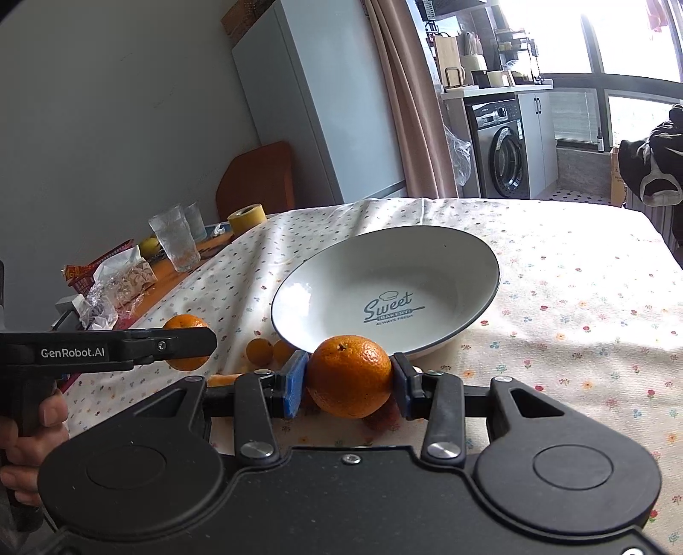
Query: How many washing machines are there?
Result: One
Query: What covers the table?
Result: A pale cloth with small flowers
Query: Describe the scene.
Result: A black gripper holds an orange in front of a white dish with a dark rim on a cloth-covered table. On the left, a hand holds another device next to more orange fruit, with clear glasses and a roll of yellow tape farther back. Behind the table are a tall cabinet, a curtain, a washing machine and bright windows.
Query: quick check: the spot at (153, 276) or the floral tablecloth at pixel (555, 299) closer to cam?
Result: The floral tablecloth at pixel (555, 299).
